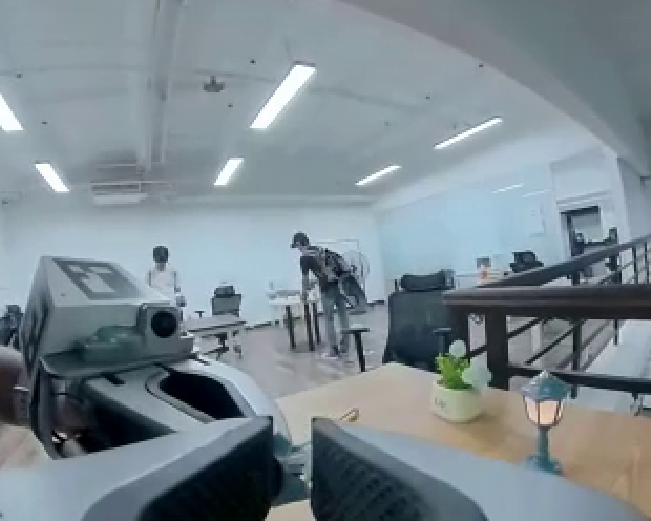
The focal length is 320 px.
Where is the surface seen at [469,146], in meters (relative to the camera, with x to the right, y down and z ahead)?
(2.414, -1.896, 4.919)

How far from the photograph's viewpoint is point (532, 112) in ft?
13.43

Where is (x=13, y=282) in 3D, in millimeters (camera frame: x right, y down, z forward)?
(-5459, 394, 4082)

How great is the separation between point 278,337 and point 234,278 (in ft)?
4.74

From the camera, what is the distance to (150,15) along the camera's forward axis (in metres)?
1.96

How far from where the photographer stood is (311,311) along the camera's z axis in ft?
14.52

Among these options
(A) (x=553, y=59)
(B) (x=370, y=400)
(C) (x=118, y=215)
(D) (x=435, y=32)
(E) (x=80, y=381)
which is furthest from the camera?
(C) (x=118, y=215)

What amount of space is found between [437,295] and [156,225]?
5.09 m

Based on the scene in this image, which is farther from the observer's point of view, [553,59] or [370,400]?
[553,59]

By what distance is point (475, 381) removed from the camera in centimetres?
62.5

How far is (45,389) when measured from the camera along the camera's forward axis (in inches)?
4.91

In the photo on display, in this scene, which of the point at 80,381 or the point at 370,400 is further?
the point at 370,400

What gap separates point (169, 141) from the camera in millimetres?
4139

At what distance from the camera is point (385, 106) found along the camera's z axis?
402.0 centimetres

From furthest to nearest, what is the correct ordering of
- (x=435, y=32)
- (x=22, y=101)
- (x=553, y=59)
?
(x=22, y=101), (x=553, y=59), (x=435, y=32)

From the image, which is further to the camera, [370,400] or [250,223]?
[250,223]

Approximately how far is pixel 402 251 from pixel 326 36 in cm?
363.8

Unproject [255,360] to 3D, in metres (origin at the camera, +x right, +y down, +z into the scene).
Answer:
(-0.938, 1.351, 4.086)

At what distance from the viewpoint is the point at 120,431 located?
0.407ft

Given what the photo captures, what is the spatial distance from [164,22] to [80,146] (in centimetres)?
267.6

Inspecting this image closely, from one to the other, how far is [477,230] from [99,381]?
5181 millimetres

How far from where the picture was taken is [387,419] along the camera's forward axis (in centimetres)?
73.8

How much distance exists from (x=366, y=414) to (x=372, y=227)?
5.85 metres
